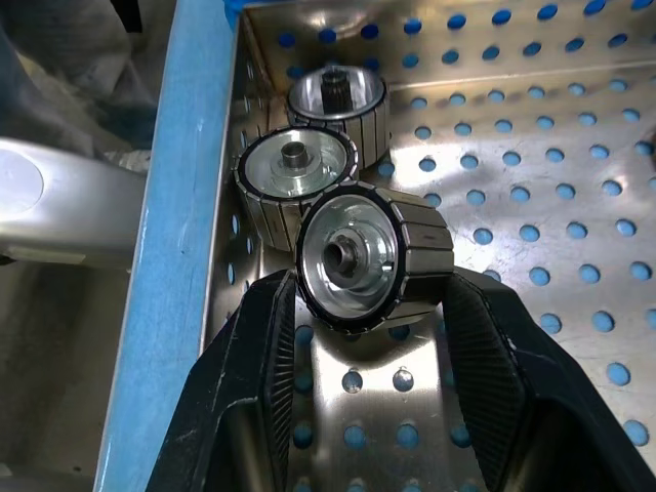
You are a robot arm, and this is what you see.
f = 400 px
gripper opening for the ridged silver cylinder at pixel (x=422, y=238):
4.0cm
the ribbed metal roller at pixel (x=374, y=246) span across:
4.0cm
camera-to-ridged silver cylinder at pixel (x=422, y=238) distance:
9.7cm
